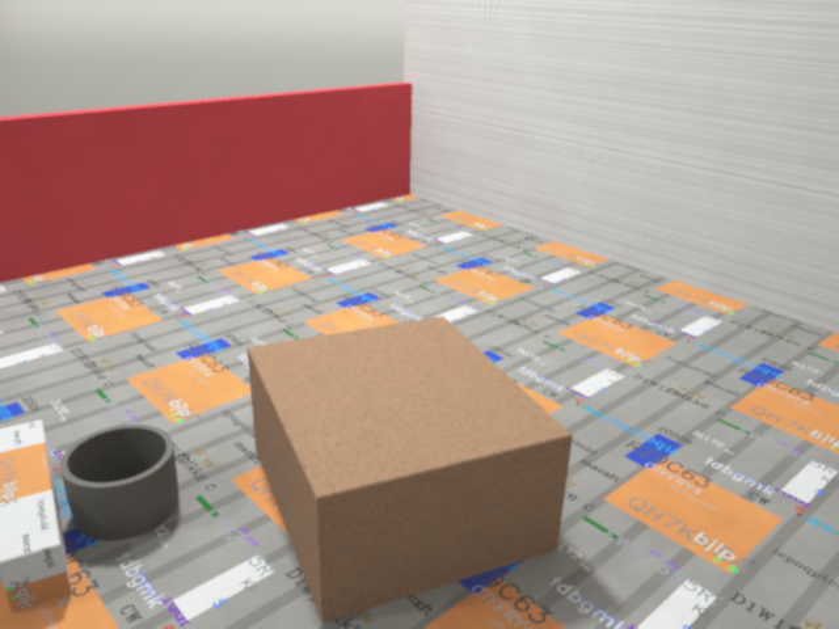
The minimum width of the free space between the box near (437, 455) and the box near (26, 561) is 5 inches.
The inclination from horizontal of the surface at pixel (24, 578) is 90°.
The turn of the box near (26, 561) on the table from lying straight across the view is 61°.
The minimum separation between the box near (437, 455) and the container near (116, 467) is 2 inches.
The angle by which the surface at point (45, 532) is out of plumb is 90°.
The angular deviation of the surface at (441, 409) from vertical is 90°.
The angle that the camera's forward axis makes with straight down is 65°.
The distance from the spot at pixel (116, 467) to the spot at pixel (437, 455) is 10 inches.
